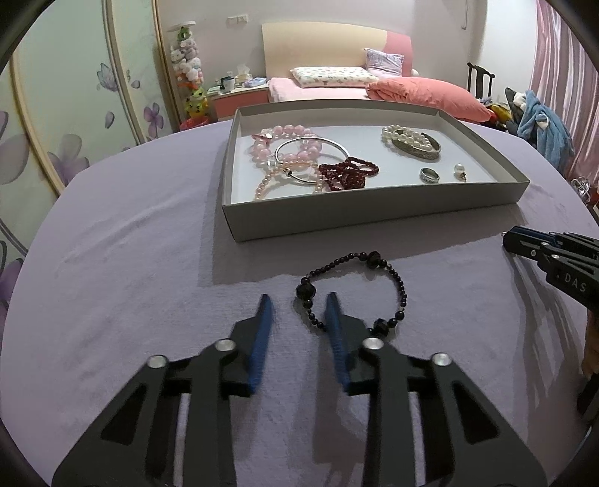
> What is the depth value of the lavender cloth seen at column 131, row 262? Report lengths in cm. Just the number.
15.0
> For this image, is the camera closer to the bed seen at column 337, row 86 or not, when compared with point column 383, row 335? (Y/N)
N
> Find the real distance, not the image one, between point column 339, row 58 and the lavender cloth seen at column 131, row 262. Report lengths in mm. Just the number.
2292
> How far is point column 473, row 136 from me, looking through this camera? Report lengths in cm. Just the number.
23.8
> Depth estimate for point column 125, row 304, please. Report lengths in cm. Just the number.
12.7
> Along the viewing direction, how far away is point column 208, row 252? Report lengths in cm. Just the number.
15.5
